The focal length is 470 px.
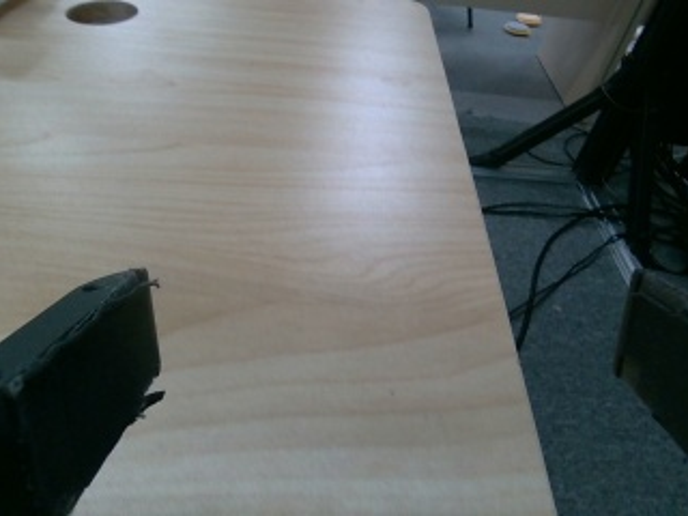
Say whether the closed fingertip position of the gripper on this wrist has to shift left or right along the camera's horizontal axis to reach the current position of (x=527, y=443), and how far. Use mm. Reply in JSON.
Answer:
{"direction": "right", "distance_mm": 47}

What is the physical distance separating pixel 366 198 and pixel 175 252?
0.288 ft

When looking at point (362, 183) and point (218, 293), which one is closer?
point (218, 293)

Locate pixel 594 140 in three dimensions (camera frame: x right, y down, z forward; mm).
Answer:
(687, -322, 1271)

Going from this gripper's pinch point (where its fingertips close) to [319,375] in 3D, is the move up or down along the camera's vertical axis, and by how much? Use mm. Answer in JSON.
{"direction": "down", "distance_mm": 32}

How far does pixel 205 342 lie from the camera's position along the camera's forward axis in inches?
6.29

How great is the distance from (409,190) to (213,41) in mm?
197

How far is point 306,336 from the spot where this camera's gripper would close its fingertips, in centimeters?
6.1

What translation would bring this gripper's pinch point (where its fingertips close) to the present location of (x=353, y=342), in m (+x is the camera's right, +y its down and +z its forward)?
(-0.006, 0.023, 0.052)

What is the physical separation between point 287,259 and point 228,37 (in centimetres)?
22.1

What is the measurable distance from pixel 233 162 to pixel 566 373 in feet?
2.894

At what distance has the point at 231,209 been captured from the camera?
0.680 ft

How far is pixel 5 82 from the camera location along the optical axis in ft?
0.875

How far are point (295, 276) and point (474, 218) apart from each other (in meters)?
0.088

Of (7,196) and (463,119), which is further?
(463,119)

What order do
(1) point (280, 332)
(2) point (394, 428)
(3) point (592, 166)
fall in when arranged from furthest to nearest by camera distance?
(3) point (592, 166) > (1) point (280, 332) > (2) point (394, 428)

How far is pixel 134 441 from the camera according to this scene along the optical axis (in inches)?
5.33

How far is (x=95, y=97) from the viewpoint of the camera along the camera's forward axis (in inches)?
10.37

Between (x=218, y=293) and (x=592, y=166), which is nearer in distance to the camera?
(x=218, y=293)

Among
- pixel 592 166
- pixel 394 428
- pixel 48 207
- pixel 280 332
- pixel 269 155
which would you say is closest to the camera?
pixel 394 428

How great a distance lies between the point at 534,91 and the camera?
173.1cm

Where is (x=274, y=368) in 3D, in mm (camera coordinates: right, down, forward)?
(-23, 37, 155)

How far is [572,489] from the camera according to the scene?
76.2cm

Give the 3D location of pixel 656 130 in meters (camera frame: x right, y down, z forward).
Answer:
(0.770, -0.315, 1.136)

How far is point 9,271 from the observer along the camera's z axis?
6.88 inches

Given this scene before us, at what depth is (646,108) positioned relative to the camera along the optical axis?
112.8 cm

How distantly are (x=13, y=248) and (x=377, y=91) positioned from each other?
21.1 cm
